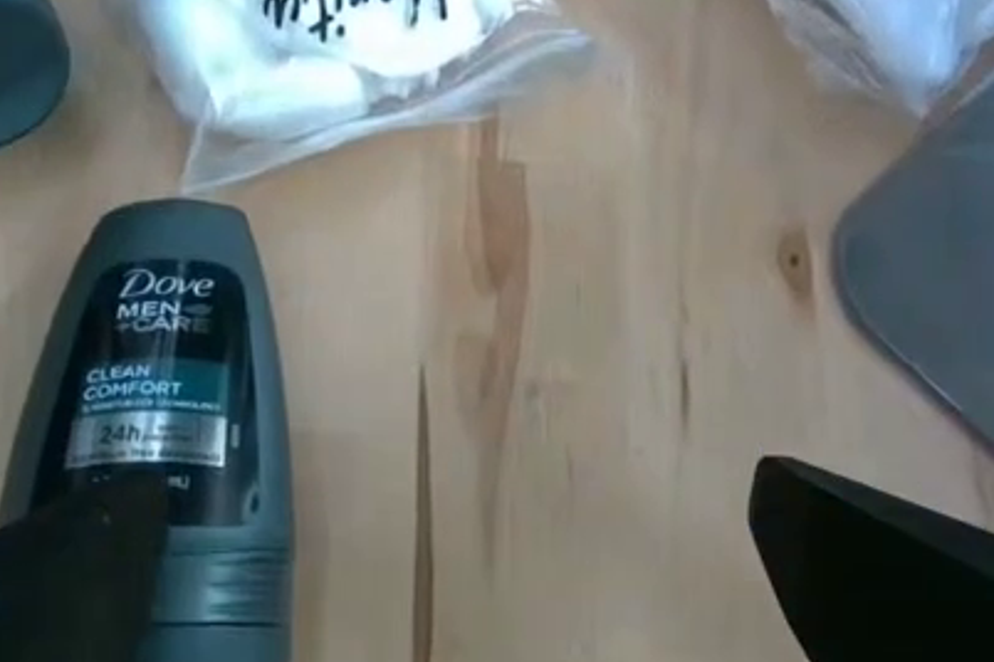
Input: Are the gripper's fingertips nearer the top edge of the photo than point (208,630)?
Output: Yes.
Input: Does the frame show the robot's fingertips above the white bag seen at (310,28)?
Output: No.
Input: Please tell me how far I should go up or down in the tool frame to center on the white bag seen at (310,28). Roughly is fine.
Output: It's 6 cm up.
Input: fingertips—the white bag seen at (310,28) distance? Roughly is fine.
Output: I estimate 10 cm.
